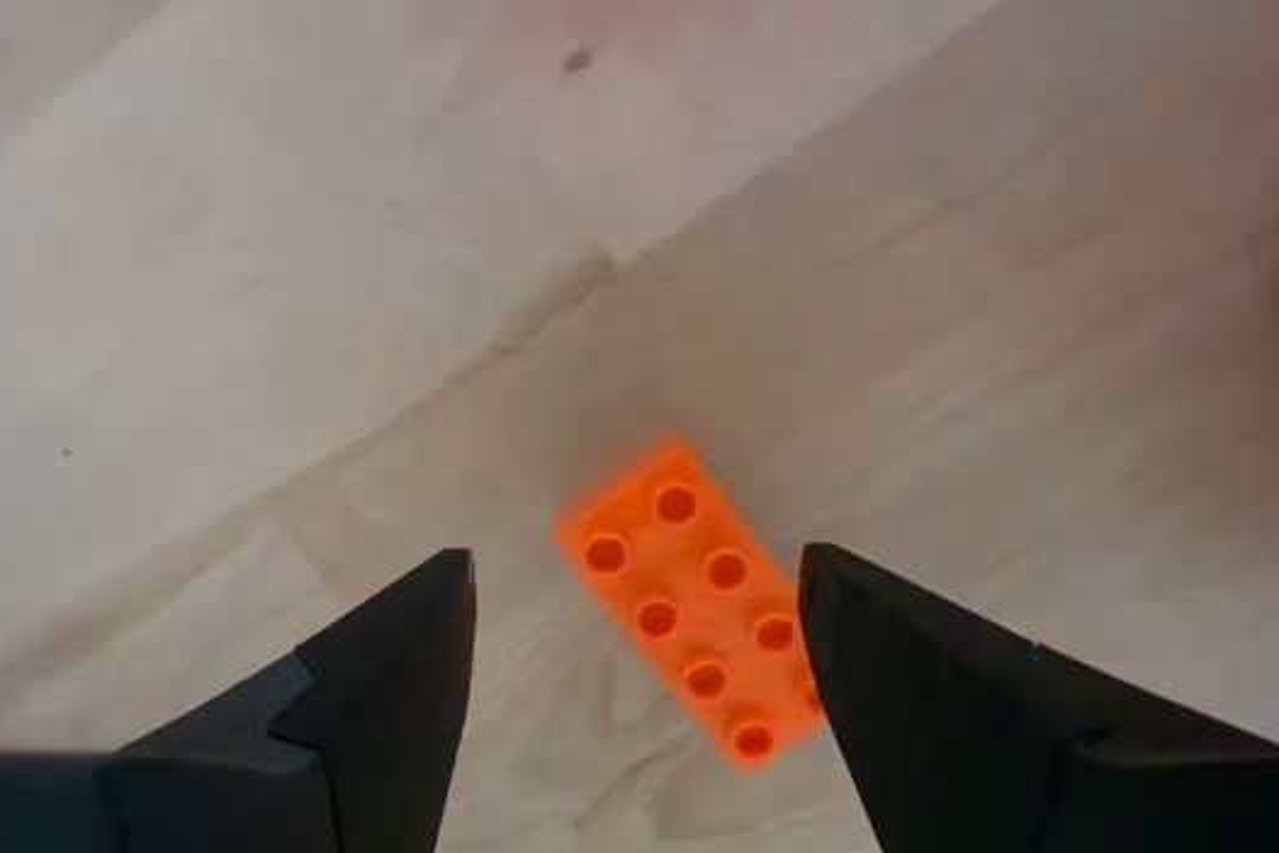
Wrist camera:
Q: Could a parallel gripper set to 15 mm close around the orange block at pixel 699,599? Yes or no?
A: no
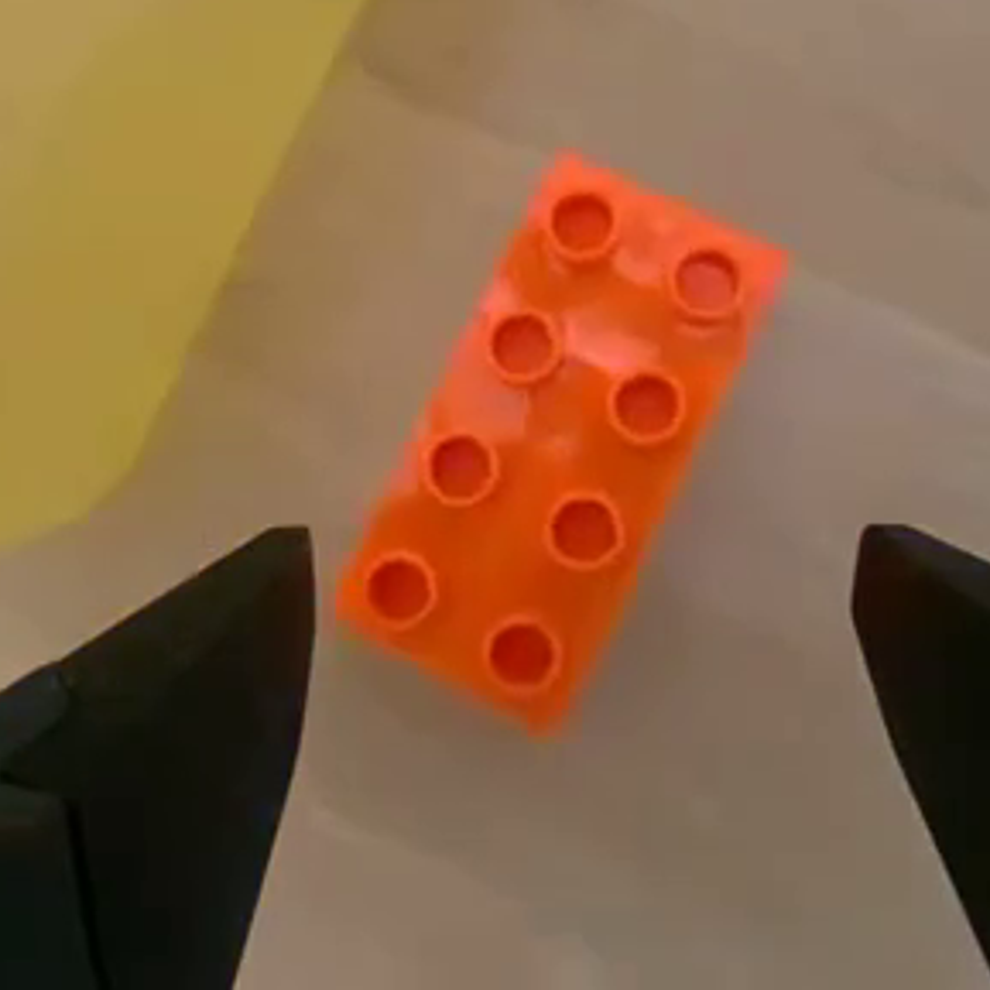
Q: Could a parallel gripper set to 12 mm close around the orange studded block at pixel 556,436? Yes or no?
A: no
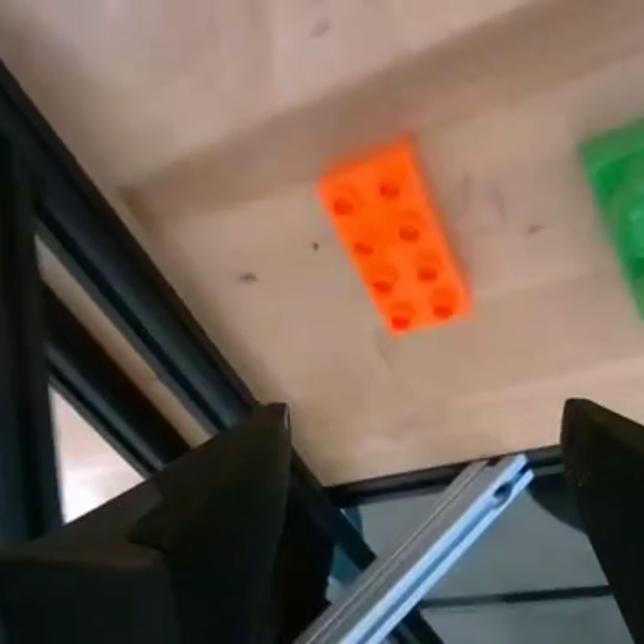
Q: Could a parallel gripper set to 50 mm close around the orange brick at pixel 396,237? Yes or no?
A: yes
